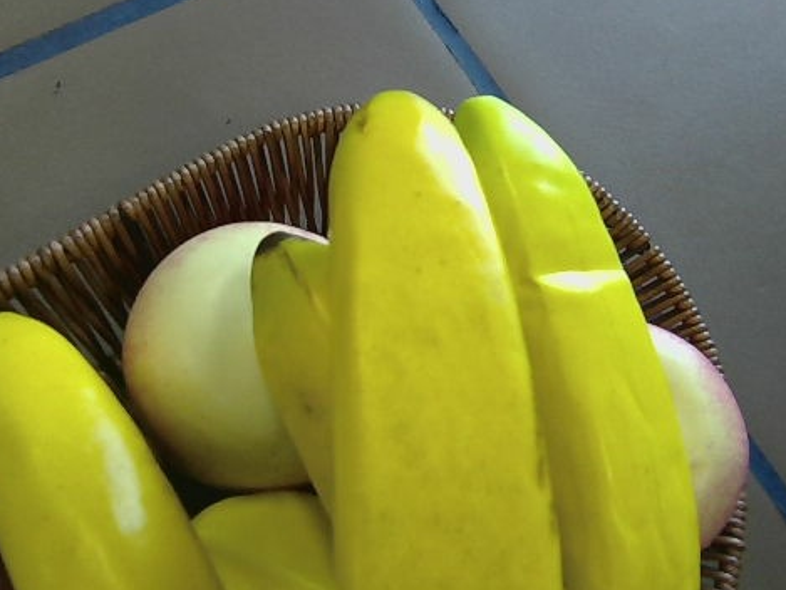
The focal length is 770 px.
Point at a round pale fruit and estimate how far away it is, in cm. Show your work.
Pixel: (191, 371)
Edge pixels: (210, 484), (224, 224)
Size in the image = √((224 − 210)² + (484 − 224)²) = 260 px
True size ≈ 7.3 cm
Depth = focal length × true size ÷ size in the image = 770 × 7.3 ÷ 260 = 21.6 cm
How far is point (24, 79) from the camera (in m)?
0.29
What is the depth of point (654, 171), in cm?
35.2
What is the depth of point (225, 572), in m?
0.20
